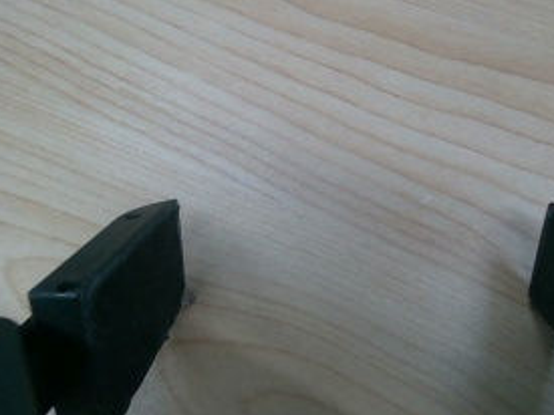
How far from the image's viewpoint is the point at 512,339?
9.3cm

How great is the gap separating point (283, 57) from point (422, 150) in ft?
0.17

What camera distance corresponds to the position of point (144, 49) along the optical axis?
0.14 m

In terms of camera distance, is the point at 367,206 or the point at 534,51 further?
the point at 534,51

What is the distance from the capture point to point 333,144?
0.395 feet

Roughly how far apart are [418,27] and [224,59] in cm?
6.3

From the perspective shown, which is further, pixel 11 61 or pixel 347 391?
pixel 11 61

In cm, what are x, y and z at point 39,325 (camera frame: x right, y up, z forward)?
(-3.3, -1.7, 6.4)

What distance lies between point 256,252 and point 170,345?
28mm

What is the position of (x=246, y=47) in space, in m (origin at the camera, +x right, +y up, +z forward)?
(-0.009, 0.051, 0.140)

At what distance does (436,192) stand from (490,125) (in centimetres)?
2.8

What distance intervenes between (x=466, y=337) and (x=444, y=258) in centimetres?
1.9

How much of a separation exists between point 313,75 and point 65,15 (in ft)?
0.29

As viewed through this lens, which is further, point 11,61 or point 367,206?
point 11,61

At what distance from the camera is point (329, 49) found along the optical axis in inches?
5.38

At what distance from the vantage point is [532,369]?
90mm

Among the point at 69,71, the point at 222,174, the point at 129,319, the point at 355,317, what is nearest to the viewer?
the point at 129,319

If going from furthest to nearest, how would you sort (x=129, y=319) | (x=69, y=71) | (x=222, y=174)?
(x=69, y=71)
(x=222, y=174)
(x=129, y=319)

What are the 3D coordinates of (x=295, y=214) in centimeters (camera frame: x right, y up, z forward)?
(0.5, -0.2, 11.1)

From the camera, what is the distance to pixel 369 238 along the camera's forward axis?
10.6 cm

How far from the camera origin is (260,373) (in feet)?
0.31

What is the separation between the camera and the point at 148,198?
11.6 cm

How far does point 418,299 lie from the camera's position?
0.324 ft
